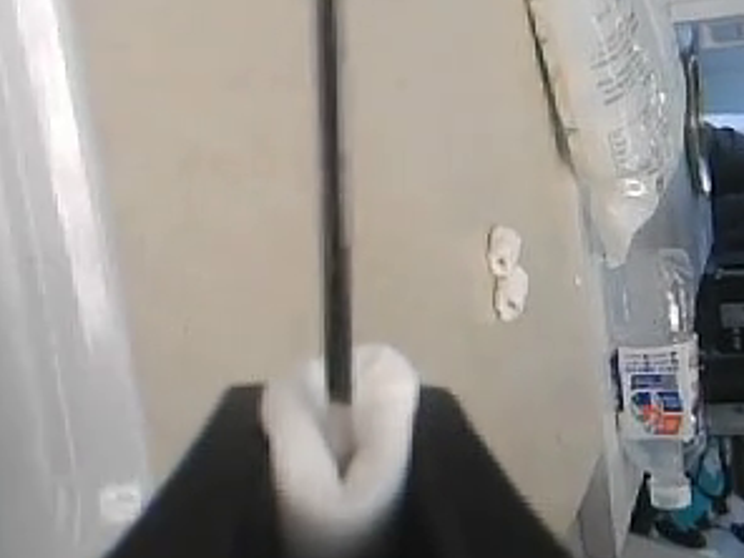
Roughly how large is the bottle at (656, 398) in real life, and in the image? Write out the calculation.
Physical size ≈ 20.4 cm
Edge pixels: (649, 249), (662, 508)
Size in pixels = √((662 − 649)² + (508 − 249)²) = 259 px
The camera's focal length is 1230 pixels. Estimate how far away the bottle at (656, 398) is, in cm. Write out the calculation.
Distance from the camera = focal length × physical size ÷ size in pixels = 1230 × 20.4 ÷ 259 = 96.9 cm
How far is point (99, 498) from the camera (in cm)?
26.8
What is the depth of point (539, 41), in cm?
83.0
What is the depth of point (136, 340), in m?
0.30
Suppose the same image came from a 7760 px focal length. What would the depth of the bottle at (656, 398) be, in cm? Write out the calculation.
Distance from the camera = focal length × physical size ÷ size in pixels = 7760 × 20.4 ÷ 259 = 611.2 cm
